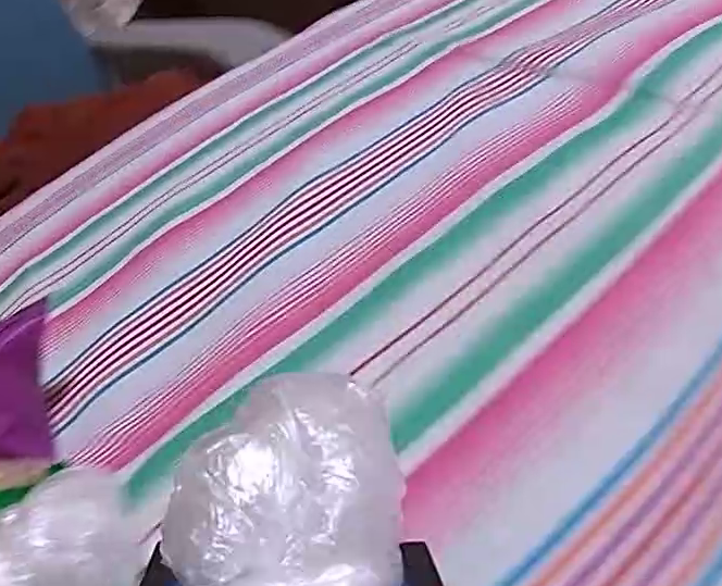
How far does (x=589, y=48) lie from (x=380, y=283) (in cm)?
19.7

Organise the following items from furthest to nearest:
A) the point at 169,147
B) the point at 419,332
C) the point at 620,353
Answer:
the point at 169,147
the point at 419,332
the point at 620,353

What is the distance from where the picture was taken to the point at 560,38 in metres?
0.34

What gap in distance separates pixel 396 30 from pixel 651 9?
16.3 centimetres

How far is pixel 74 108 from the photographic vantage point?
0.60 metres

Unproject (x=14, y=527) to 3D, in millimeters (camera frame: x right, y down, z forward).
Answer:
(-79, 53, 131)

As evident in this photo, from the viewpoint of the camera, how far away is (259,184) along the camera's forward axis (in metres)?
0.30

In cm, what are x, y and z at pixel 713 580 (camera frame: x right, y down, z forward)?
(7.2, 5.4, 11.1)

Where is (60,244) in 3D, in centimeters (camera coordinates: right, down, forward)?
(-15.5, -2.9, 32.3)

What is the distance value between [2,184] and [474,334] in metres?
0.52

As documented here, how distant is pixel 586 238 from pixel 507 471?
89mm

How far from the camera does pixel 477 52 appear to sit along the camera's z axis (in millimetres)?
348

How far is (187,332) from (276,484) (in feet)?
0.45

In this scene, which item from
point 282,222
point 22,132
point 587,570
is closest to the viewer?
point 587,570

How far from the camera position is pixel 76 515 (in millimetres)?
138

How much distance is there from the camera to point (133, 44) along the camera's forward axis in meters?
0.74

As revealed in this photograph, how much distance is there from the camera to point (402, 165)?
27.5 cm

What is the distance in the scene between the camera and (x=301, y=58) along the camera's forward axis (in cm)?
42.3

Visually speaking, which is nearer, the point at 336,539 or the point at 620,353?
the point at 336,539

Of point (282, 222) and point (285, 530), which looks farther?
point (282, 222)

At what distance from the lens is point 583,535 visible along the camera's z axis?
0.13 m

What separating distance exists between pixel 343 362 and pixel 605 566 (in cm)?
9.6
